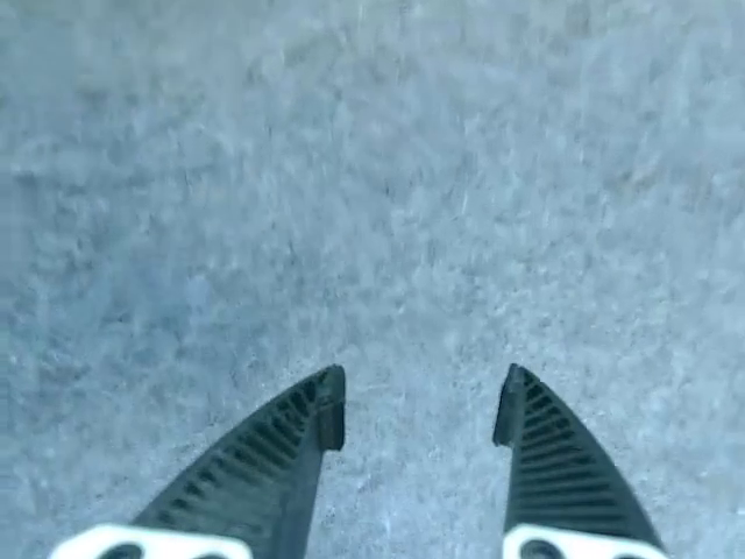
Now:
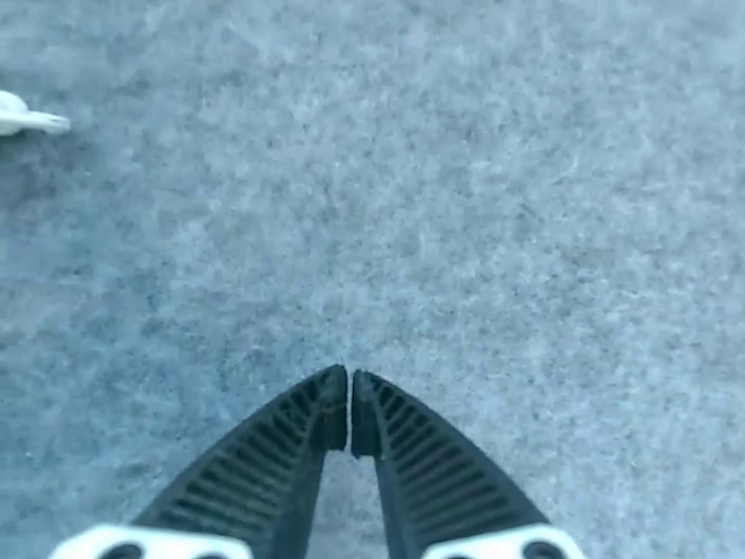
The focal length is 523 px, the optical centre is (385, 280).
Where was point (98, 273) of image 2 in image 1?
[136, 320]
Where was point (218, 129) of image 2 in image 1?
[205, 207]
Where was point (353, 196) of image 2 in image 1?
[310, 246]
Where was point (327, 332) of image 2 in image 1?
[303, 343]
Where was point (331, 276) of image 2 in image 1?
[301, 304]
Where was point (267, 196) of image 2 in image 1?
[248, 251]
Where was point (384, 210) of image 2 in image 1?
[334, 254]
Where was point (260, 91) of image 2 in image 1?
[231, 175]
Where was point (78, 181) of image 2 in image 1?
[108, 255]
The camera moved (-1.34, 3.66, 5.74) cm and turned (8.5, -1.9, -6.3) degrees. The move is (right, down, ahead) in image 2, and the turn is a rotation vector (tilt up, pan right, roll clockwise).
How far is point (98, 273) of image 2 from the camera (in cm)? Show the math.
Same point in image 1: (136, 320)
Lens distortion: small
With the camera's turn undone = (136, 320) rotated by (-8.5, 1.9, 6.3) degrees = (145, 371)
Parallax in y = 371 - 273 = 98 px
Pixels from centre = 371 - 280 = 91 px
Depth = (focal length × move down - pixels from centre × move ahead) / parallax = (523 × 3.66 - 91 × 5.74) / 98 = (1914.18 - 522.34) / 98 = 1391.84 / 98 = 14.2 cm
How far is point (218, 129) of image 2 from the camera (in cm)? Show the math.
Same point in image 1: (205, 207)
Lens distortion: small
With the camera's turn undone = (205, 207) rotated by (-8.5, 1.9, 6.3) degrees = (231, 267)
Parallax in y = 267 - 129 = 138 px
Pixels from centre = 267 - 280 = -13 px
Depth = (focal length × move down - pixels from centre × move ahead) / parallax = (523 × 3.66 - (-13) × 5.74) / 138 = (1914.18 - (-74.62)) / 138 = 1988.8 / 138 = 14.4 cm
